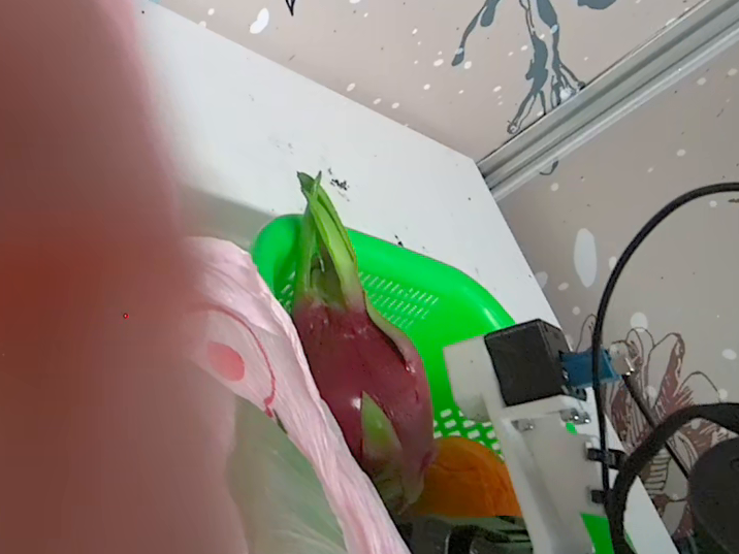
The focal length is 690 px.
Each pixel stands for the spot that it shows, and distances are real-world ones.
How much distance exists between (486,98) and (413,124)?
0.09 meters

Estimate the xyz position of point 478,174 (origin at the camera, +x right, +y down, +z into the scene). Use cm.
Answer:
(13.1, -13.1, 100.5)

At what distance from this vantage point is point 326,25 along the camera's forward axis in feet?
2.44

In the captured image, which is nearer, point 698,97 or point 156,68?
point 156,68

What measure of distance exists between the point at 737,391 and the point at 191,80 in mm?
623

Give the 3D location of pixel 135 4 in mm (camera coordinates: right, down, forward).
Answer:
(-202, -228, 577)

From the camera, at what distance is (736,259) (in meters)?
0.89

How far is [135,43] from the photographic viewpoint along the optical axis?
54.4cm

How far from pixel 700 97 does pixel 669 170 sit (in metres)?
0.08

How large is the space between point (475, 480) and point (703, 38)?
2.142 ft

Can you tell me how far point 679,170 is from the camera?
93.5cm

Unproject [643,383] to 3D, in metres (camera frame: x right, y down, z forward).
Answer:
(0.276, 0.098, 0.931)

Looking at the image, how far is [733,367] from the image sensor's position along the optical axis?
0.88 meters

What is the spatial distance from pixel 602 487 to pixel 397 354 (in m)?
0.12

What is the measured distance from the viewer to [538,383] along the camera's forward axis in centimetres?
34.1

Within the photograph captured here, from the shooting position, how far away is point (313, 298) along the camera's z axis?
40.4 centimetres

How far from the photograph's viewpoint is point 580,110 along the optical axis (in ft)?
3.26

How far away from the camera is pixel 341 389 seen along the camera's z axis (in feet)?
1.31

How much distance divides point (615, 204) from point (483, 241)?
0.18m
